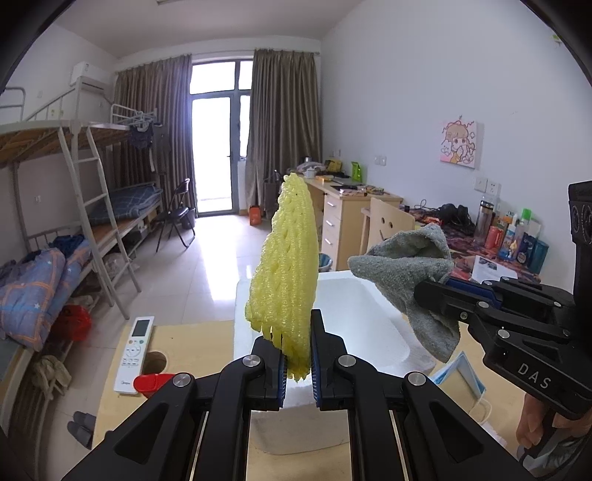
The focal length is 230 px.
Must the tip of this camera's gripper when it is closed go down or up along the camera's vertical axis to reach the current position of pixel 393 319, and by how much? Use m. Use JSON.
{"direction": "down", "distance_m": 0.031}

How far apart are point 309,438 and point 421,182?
173.0cm

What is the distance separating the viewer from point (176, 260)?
217.3 centimetres

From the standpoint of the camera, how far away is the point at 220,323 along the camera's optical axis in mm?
430

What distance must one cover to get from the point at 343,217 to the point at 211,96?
2965 millimetres

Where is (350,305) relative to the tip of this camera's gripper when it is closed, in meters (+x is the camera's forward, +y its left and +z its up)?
(0.168, -0.072, -0.029)

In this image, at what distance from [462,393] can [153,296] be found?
2.009 meters

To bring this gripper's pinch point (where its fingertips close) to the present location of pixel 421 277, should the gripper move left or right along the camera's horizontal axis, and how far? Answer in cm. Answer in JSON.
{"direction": "right", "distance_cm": 8.1}

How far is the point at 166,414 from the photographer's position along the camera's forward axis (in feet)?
0.155

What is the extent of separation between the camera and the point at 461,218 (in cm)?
100.0

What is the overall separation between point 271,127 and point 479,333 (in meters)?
3.533

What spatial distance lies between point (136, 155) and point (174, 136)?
0.700 metres

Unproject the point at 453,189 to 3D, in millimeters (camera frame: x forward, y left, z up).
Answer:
(1158, -998, 437)

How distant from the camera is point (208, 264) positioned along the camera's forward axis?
6.968 feet

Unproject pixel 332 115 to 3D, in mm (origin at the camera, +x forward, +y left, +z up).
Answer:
(2743, -488, 2012)

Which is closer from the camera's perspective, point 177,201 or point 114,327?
point 114,327

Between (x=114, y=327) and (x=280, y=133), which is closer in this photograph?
(x=114, y=327)

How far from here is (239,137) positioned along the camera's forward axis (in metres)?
3.108

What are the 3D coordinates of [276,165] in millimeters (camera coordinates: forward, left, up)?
(3267, 325, 1396)

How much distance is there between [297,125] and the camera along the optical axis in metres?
3.103

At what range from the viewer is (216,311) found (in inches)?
60.32

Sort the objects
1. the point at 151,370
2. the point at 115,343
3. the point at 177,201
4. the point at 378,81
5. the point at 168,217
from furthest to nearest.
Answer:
the point at 177,201, the point at 168,217, the point at 378,81, the point at 115,343, the point at 151,370

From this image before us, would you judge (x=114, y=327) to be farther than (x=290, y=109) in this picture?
No

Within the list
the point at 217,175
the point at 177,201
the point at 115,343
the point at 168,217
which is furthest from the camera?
the point at 217,175

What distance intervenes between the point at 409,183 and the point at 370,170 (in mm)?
611

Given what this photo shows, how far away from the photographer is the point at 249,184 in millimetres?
3322

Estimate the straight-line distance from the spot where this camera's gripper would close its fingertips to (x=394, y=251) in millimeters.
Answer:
85
